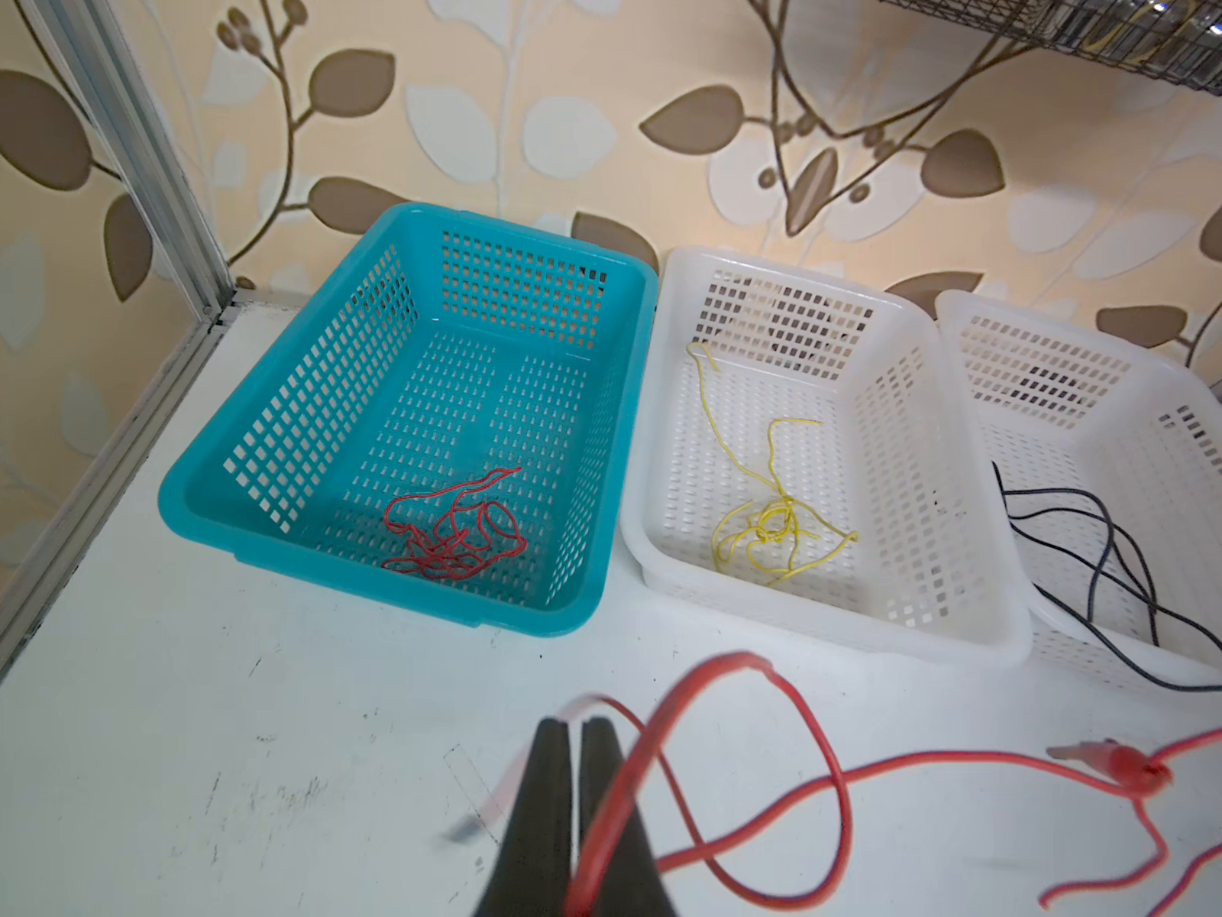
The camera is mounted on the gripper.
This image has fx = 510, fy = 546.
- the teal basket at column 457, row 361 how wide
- I'd put it at 10 inches.
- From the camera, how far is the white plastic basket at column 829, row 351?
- Close to 21 inches.
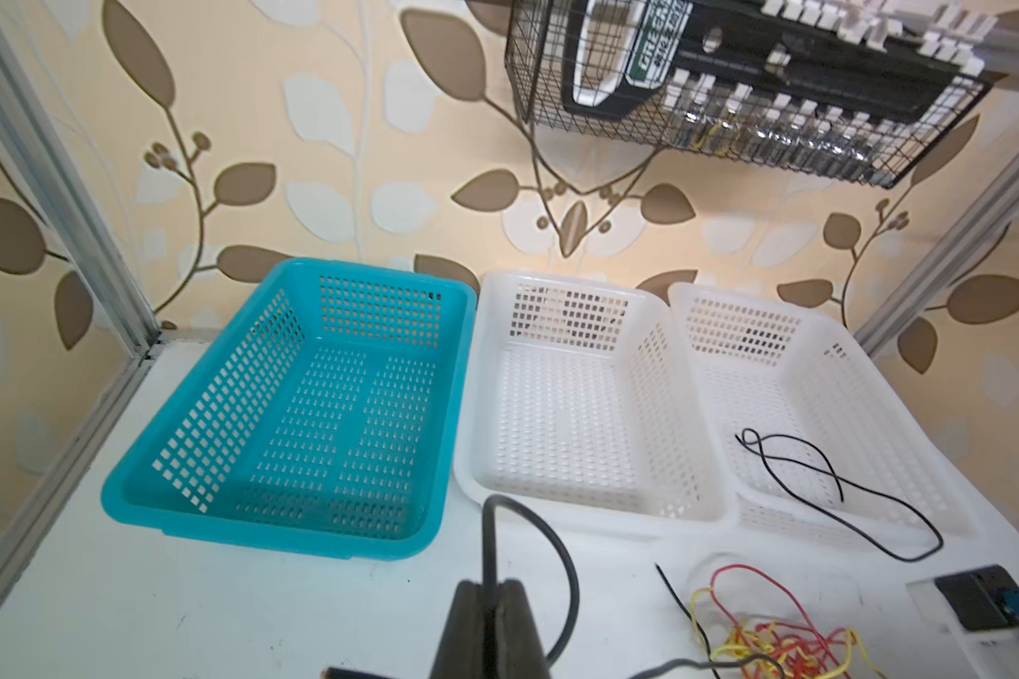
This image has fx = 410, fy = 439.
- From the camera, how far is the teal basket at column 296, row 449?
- Close to 18 inches.
